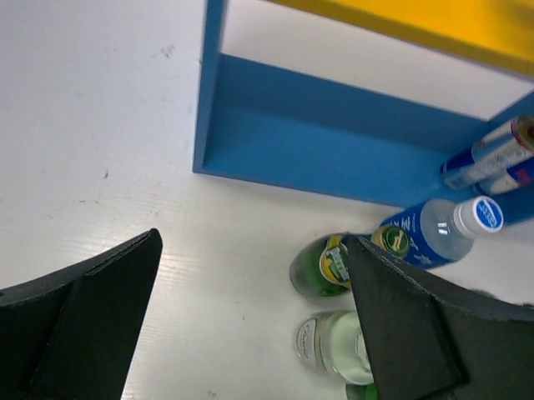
(1) gripper has to go left to reach the blue label at pixel (421, 256)?
Solution: No
(2) Left of the end effector or right of it, where's the Perrier bottle at pixel (319, 270)?
Solution: Right
(3) how far left-right is the Pocari bottle at pixel (444, 228) relative to the hand
Solution: 6.3 inches right
(4) Depth reading at the blue label at pixel (421, 256)?
Solution: 11.8 inches
